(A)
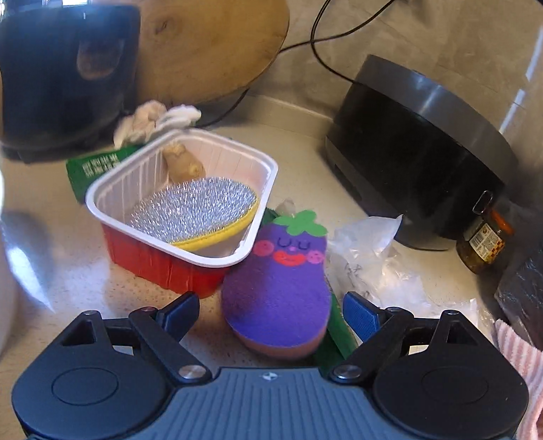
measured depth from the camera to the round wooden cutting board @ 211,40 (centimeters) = 33.5
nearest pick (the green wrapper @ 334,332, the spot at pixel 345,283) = green wrapper @ 334,332
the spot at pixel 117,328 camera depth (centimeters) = 7.2
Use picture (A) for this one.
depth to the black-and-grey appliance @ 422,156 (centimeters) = 30.5
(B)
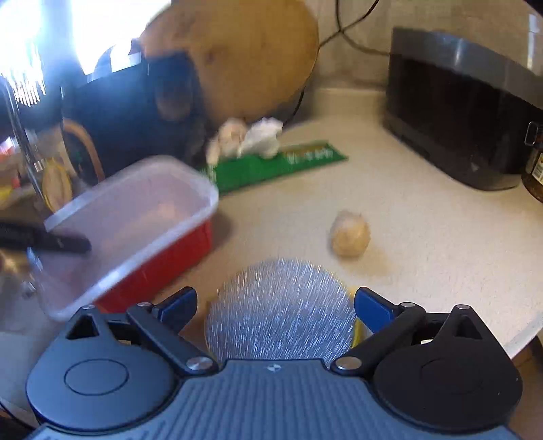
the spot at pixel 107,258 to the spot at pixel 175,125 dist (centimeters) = 17.1
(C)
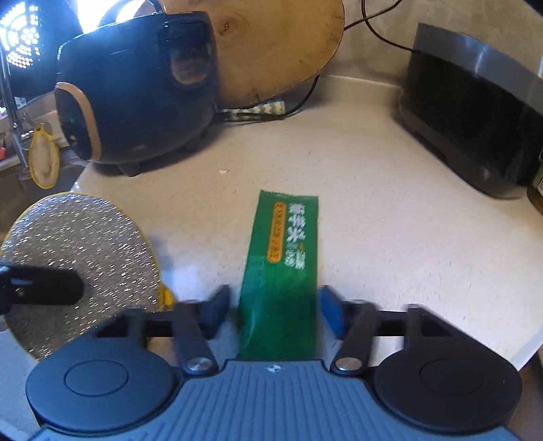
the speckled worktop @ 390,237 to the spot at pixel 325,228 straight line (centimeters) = 6.5
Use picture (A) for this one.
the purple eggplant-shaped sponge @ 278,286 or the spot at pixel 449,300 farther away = spot at pixel 449,300
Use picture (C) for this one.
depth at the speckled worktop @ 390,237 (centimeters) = 22.8
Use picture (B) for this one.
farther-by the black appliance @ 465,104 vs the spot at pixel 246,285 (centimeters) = 5.7
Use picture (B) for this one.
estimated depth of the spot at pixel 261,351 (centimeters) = 15.5
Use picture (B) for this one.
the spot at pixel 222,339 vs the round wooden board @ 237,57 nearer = spot at pixel 222,339
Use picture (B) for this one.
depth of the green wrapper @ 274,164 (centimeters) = 32.6
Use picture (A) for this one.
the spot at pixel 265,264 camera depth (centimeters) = 16.7
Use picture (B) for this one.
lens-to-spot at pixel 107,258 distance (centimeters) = 21.7
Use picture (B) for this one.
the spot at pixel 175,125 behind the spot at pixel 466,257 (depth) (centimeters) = 5.3
